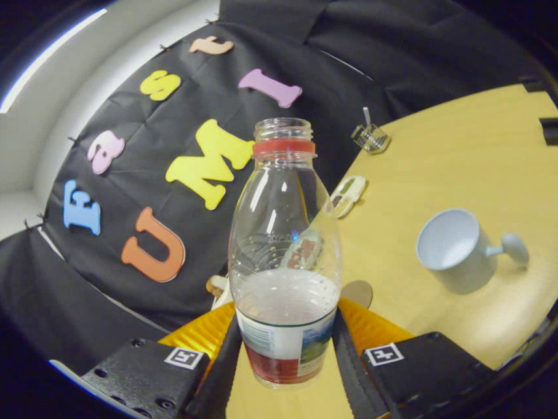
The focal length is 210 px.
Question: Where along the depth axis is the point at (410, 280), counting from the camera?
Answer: About 246 mm.

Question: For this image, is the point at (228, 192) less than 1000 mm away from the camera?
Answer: Yes.

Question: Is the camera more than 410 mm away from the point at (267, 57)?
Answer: Yes.

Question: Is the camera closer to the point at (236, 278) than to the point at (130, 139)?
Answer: Yes.

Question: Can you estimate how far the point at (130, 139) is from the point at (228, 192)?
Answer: The distance is about 644 mm.

